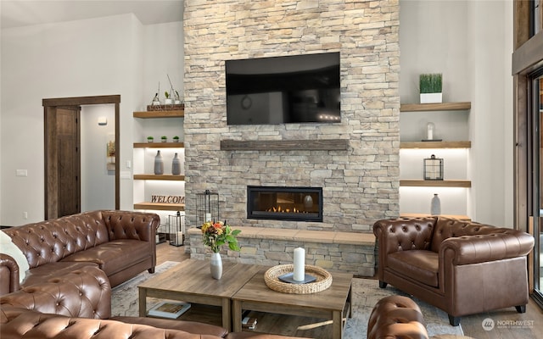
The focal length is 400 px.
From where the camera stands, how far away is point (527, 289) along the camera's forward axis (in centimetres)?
346

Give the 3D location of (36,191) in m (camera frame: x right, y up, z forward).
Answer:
(-4.23, -0.40, 7.17)

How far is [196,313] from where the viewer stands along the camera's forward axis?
3293 mm

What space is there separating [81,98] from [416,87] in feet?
17.6

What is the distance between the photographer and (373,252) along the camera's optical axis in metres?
4.74

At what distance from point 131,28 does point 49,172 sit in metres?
2.95

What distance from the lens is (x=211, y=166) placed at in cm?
569

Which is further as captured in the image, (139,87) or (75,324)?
(139,87)

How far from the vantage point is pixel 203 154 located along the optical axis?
18.8 ft

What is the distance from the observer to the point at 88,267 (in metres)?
2.56

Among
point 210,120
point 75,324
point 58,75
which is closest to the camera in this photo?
point 75,324

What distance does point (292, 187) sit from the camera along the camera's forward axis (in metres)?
5.42

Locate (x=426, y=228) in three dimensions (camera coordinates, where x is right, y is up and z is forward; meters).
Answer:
(1.63, -0.62, 4.20)

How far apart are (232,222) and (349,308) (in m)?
2.56

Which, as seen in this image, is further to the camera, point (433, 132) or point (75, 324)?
point (433, 132)

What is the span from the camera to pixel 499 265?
11.0ft

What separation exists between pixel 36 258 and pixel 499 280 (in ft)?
13.4

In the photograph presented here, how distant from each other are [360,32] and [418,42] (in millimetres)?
961

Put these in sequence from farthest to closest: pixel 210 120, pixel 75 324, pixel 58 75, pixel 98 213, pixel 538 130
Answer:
pixel 58 75 > pixel 210 120 > pixel 98 213 > pixel 538 130 > pixel 75 324

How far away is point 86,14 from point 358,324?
247 inches

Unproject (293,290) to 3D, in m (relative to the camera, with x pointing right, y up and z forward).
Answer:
(0.16, -0.90, 2.96)

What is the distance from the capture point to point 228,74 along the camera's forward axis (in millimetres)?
5547
